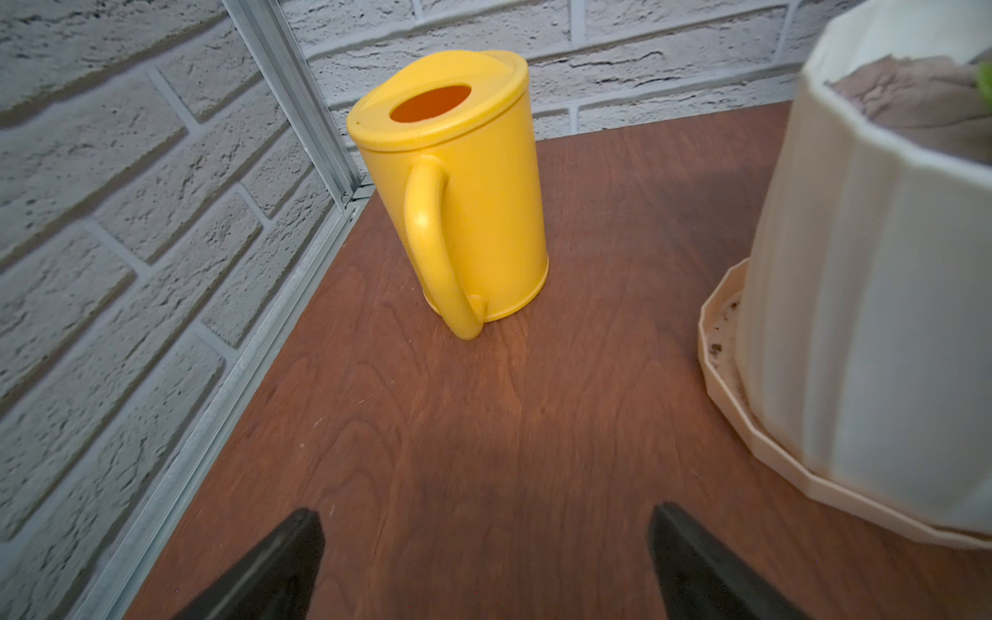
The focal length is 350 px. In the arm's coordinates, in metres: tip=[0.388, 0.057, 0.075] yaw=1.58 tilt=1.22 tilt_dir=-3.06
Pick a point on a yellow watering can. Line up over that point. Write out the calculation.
Yellow watering can: at (483, 188)
Going straight down, the gripper lands at: (520, 568)
Error right in the picture: about 0.001 m
Error up in the picture: about 0.133 m
Picture right, in the arm's axes = (cos(yaw), sin(yaw)) = (cos(1.58), sin(1.58)) = (-0.009, 1.000)
Picture up, in the arm's axes = (-sin(yaw), cos(yaw)) = (-1.000, -0.009)
Move = error right * picture right + error up * picture up = 0.001 * (-0.009, 1.000) + 0.133 * (-1.000, -0.009) = (-0.133, 0.000) m
Target = tip + move = (0.388, 0.057) + (-0.133, 0.000) = (0.255, 0.057) m
Distance to move = sqrt((-0.133)^2 + 0.000^2) = 0.133 m
Lined up before moving (within 0.02 m)? 0.133 >= 0.02, so no
